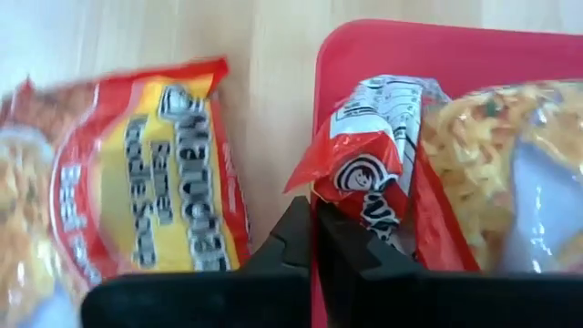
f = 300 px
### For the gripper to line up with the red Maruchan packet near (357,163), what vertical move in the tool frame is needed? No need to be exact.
24mm up

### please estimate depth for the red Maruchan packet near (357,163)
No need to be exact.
~91mm

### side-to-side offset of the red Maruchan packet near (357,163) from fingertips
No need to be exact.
10mm right

